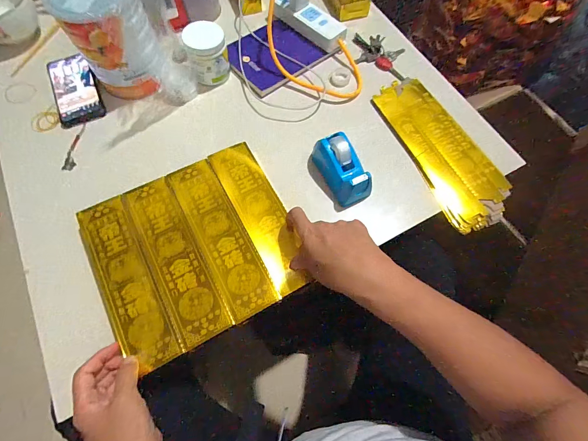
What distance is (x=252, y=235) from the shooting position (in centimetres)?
44.0

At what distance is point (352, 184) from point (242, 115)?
0.259m

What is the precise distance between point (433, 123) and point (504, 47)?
1.683 feet

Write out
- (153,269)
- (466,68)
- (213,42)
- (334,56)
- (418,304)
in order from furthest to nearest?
(466,68) > (334,56) > (213,42) > (153,269) > (418,304)

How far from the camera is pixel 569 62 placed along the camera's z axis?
0.938 meters

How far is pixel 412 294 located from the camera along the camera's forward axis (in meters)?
0.305

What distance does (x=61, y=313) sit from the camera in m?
0.439

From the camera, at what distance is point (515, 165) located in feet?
1.797

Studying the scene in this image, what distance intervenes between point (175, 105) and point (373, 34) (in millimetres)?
445

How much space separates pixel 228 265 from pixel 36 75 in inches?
21.55

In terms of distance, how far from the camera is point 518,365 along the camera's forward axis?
0.284 metres

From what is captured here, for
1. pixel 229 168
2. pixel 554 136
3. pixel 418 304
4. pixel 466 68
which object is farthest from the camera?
pixel 466 68

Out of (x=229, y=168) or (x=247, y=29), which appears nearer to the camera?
(x=229, y=168)

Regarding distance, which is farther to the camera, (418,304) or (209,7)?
(209,7)

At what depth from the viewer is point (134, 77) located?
541mm

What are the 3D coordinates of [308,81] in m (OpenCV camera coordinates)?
(0.029, -0.273, 0.596)

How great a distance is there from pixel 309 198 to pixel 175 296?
0.250 metres

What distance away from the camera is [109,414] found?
315 millimetres

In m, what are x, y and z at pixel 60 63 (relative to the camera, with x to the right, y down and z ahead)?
(-0.447, -0.301, 0.586)

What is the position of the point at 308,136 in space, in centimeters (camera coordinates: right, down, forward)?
(2.6, -15.0, 54.5)

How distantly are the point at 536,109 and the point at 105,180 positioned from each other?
1.060m

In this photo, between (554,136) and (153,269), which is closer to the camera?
(153,269)

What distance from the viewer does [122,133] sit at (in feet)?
1.789
